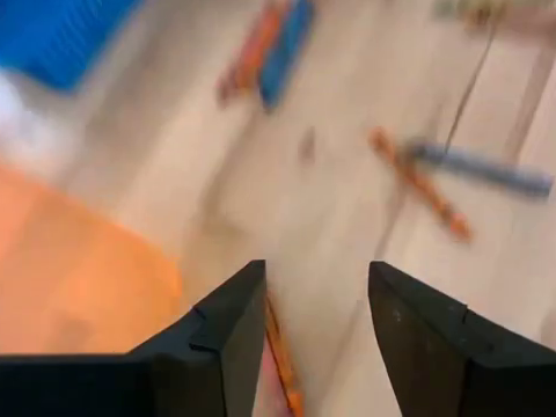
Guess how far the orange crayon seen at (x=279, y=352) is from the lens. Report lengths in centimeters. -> 21.3 cm
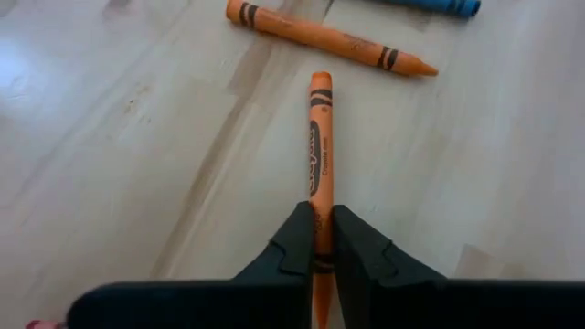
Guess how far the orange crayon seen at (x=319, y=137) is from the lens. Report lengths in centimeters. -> 10.3 cm
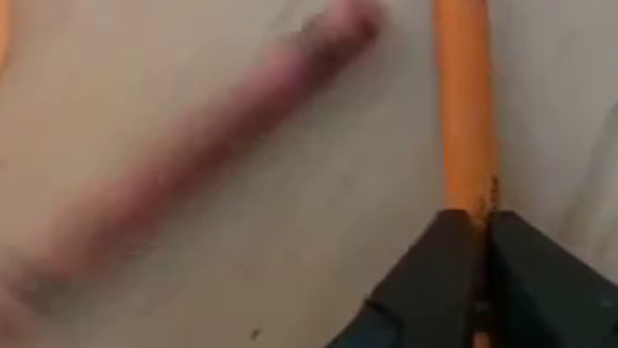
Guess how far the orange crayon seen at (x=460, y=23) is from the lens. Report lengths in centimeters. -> 11.0 cm
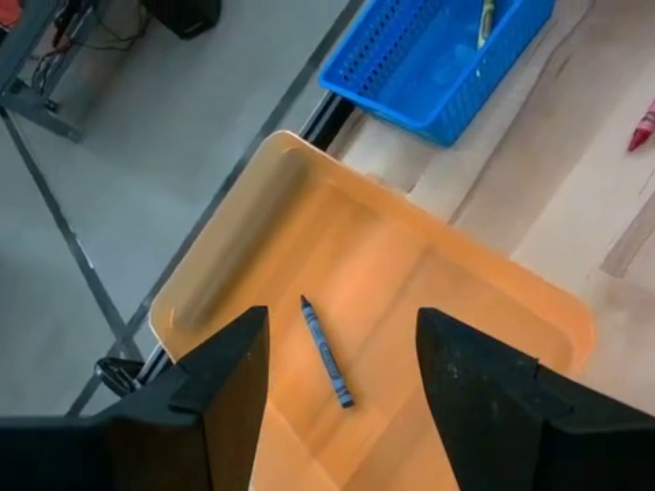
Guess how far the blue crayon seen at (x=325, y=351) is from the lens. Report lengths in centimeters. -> 31.8 cm
